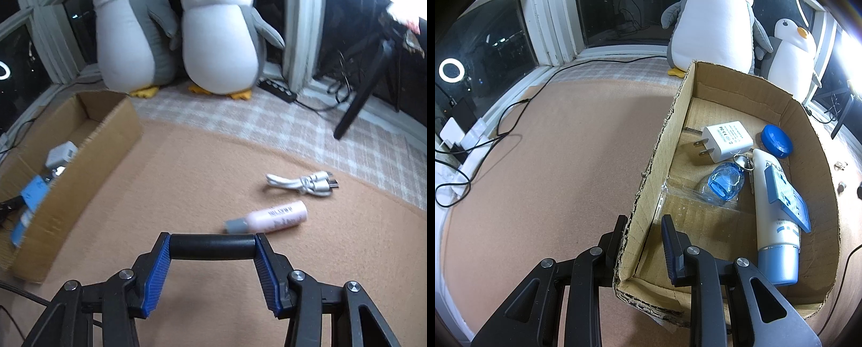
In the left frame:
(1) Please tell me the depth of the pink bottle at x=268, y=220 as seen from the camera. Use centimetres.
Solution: It's roughly 15.5 cm from the lens.
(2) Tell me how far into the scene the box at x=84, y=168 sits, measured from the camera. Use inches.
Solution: Somewhere near 6.9 in.
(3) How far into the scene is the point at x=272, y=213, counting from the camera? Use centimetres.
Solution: The camera is 15.7 cm from the point at x=272, y=213.
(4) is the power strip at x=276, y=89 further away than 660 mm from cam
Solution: No.
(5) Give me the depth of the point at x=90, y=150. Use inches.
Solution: Close to 7.0 in.
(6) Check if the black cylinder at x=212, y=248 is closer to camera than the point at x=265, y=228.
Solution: Yes.
